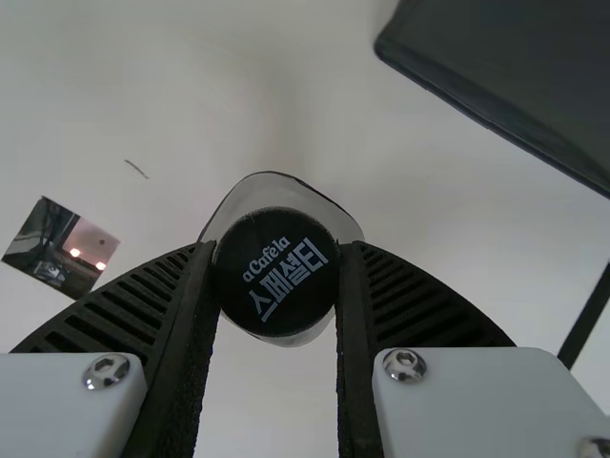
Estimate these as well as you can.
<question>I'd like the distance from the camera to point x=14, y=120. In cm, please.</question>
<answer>It's about 28.7 cm away.</answer>
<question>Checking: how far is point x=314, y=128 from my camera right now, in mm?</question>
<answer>311 mm, roughly.</answer>
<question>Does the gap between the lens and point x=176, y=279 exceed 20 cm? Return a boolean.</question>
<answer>false</answer>
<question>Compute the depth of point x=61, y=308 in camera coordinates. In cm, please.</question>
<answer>Close to 29.4 cm.</answer>
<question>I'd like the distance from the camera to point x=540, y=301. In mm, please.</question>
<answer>Around 335 mm.</answer>
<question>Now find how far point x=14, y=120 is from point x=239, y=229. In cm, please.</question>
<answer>28.5 cm</answer>
